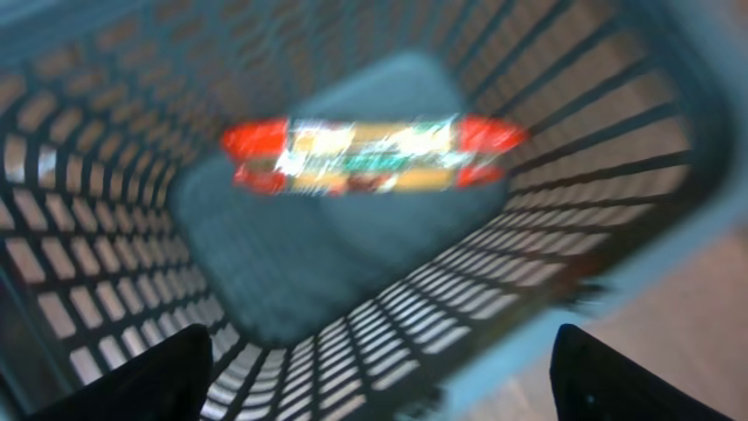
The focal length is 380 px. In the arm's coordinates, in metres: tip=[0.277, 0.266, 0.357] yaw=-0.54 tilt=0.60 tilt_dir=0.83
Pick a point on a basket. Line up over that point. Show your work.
Basket: pixel (354, 292)
Where the gripper would land: (334, 279)
Offset right in the image ≈ 0.023 m
Offset up in the image ≈ -0.015 m
Image right, in the arm's axes = (cos(yaw), sin(yaw)) = (cos(-0.54), sin(-0.54)) = (0.858, -0.514)
Image up, in the arm's axes = (-sin(yaw), cos(yaw)) = (0.514, 0.858)
Move = offset right × image right + offset up × image up = 0.023 × (0.858, -0.514) + (-0.015) × (0.514, 0.858) = (0.012, -0.025) m
New position = tip + move = (0.277, 0.266) + (0.012, -0.025) = (0.289, 0.241) m
Distance to move = √(0.012² + (-0.025)²) = 0.028 m
Already lined up (within 0.02 m)? 0.028 ≥ 0.02, so no
